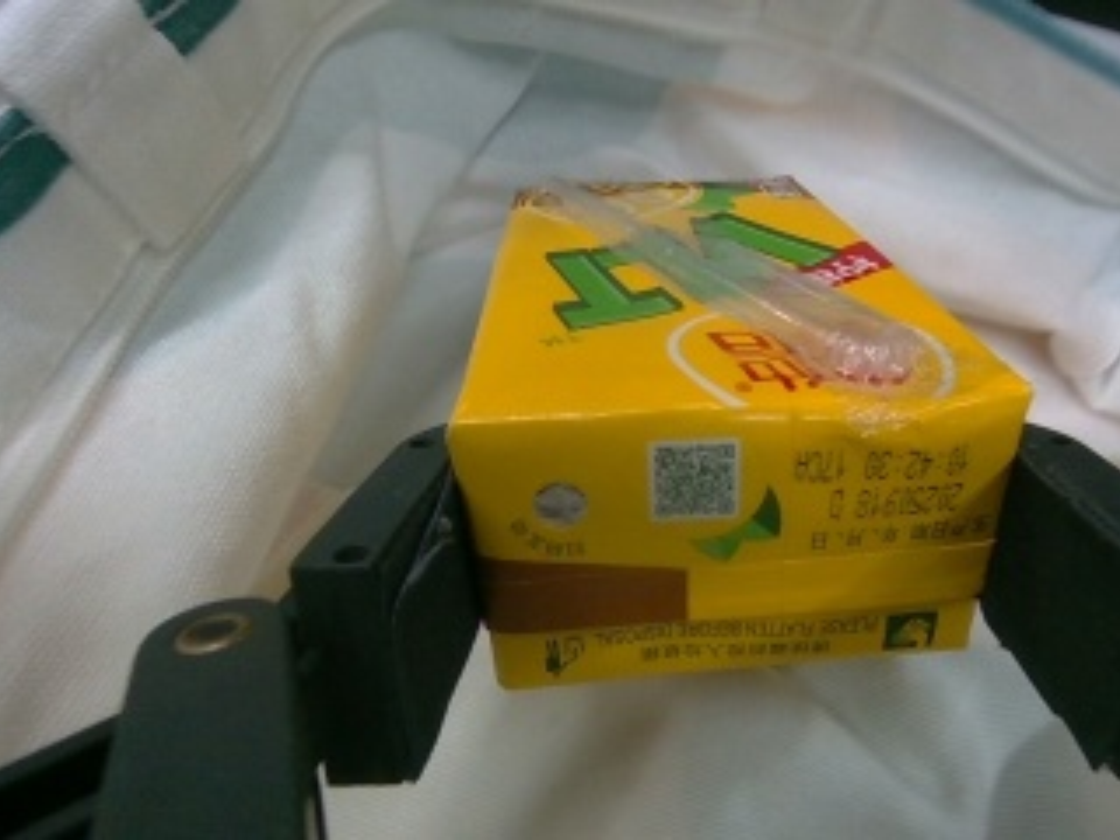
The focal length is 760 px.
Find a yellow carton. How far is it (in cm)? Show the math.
Location: (733, 512)
Edges: (453, 447), (1028, 394)
Size in the image = sqrt((1028 - 453)**2 + (447 - 394)**2) = 577 px
True size ~ 6.1 cm
Distance = focal length * true size / size in the image = 760 * 6.1 / 577 = 8.0 cm
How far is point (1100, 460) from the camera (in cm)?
8.3
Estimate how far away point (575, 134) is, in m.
0.21
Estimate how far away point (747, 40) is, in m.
0.20
